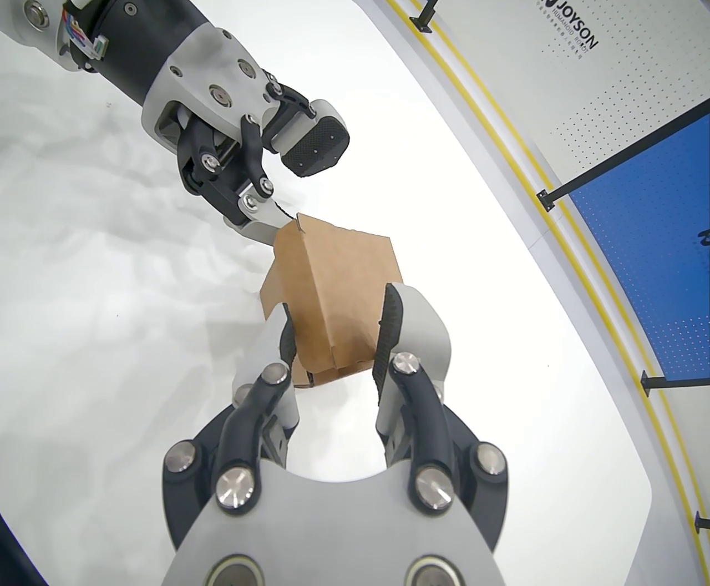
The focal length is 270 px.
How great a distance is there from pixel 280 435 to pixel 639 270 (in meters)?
2.206

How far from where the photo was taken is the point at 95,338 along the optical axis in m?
0.179

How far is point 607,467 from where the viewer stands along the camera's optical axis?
0.368 metres

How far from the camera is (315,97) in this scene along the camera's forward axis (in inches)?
12.47

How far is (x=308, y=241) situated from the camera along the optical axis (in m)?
0.129

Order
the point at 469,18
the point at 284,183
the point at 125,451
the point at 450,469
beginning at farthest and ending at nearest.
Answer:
the point at 469,18 → the point at 284,183 → the point at 125,451 → the point at 450,469

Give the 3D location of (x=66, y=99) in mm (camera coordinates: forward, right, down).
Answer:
(205, -243, -168)

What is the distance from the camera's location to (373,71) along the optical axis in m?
0.378

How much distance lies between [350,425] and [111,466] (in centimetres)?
17.0

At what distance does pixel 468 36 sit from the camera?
171.1 cm

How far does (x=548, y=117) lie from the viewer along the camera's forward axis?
157.7 cm

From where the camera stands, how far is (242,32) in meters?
0.298

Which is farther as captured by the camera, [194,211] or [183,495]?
[194,211]

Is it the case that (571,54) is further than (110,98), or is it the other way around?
(571,54)

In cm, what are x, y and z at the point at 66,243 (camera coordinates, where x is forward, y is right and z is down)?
(18.4, -20.5, -3.7)

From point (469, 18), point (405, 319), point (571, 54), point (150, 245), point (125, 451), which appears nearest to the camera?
point (405, 319)

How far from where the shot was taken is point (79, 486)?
15.5cm

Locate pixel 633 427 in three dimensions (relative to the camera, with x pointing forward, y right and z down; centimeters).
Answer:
(149.1, 173.4, 80.7)

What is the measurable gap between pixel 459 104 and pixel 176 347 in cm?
213.9

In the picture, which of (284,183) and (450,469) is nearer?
(450,469)

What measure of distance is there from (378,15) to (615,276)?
7.643ft

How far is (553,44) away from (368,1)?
1.209 metres

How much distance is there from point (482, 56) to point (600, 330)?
1.970m
